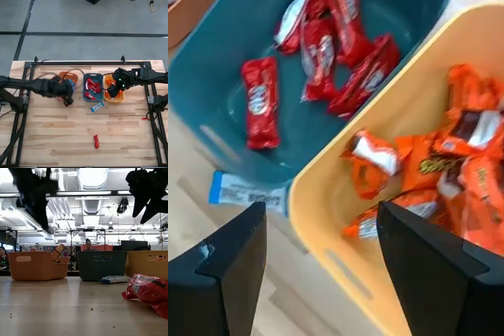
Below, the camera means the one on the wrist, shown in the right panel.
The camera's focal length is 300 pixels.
Query: which way to nudge the arm for the loose blue-and-white candy @ column 246, row 194, left or right
Use a full sentence.
Result: The side of the gripper that the loose blue-and-white candy @ column 246, row 194 is on is the left.
Query: pointing line of jaws within 4.5 cm of the yellow-orange bin @ column 330, row 205
Result: no
Query: How far does the hand have to reach forward to get level with the yellow-orange bin @ column 330, row 205? Use a full sentence.
Result: The fingertips would draw even with the yellow-orange bin @ column 330, row 205 after a forward move of 15 cm.
